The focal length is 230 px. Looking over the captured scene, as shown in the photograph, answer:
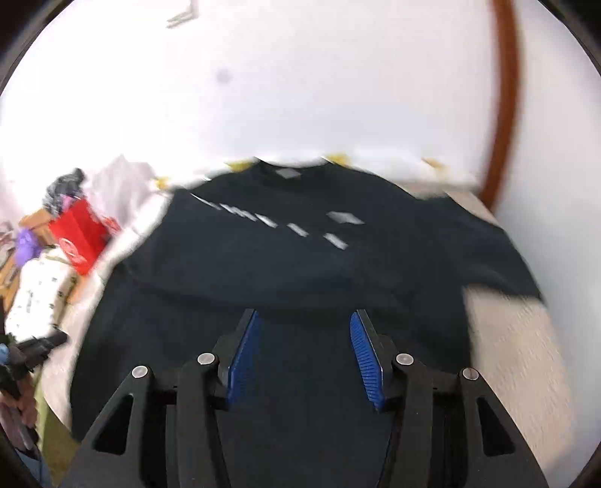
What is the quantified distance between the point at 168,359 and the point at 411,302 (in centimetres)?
28.8

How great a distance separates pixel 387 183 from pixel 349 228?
0.593 feet

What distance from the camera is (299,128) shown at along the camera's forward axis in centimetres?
48.8

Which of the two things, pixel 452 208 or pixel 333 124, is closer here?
pixel 452 208

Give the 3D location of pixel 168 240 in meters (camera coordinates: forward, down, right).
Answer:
(0.364, -0.026, -0.244)

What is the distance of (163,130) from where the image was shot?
1.586ft

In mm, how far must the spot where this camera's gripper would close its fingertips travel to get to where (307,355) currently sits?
115

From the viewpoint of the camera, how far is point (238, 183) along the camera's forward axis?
0.479 m

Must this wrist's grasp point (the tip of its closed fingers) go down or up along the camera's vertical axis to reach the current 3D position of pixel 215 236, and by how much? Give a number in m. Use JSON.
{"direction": "up", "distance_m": 0.068}

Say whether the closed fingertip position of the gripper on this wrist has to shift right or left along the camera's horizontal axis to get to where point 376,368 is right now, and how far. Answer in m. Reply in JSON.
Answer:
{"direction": "right", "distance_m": 0.024}

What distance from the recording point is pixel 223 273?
0.306 meters

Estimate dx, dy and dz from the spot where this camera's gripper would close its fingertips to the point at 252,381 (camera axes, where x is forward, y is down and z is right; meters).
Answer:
(0.075, 0.090, -0.054)

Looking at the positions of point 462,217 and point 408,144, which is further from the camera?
point 408,144

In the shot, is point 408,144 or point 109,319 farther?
point 408,144

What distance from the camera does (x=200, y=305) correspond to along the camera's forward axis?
0.882 ft

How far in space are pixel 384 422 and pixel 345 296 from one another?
0.150m

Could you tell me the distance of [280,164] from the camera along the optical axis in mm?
518

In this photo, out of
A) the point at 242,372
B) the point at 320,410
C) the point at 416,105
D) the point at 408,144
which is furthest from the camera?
the point at 408,144

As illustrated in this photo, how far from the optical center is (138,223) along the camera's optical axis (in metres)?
0.458

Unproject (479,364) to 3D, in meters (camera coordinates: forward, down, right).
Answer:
(0.192, 0.127, 0.202)

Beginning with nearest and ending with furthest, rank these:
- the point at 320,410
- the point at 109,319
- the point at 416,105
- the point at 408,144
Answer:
1. the point at 320,410
2. the point at 109,319
3. the point at 416,105
4. the point at 408,144

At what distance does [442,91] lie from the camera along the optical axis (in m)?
0.375

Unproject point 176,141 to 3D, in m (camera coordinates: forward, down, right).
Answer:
(0.508, -0.310, -0.351)

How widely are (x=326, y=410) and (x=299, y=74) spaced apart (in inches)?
23.04

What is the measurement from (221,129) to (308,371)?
554mm

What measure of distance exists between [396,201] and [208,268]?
0.343 m

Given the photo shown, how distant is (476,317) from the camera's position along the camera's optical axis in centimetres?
23.8
